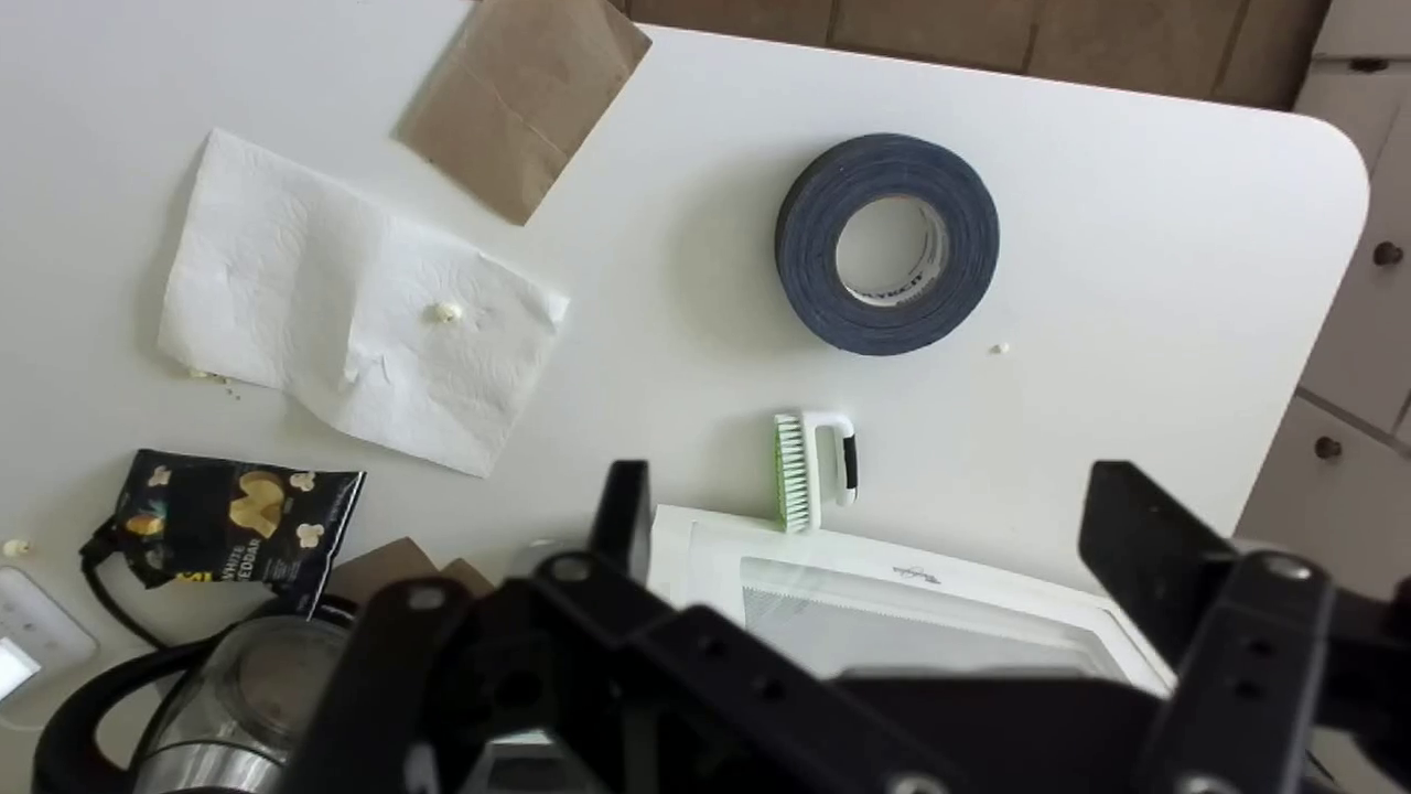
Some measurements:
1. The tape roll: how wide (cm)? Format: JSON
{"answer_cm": 15.9}
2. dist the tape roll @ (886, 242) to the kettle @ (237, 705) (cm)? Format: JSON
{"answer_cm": 59.8}
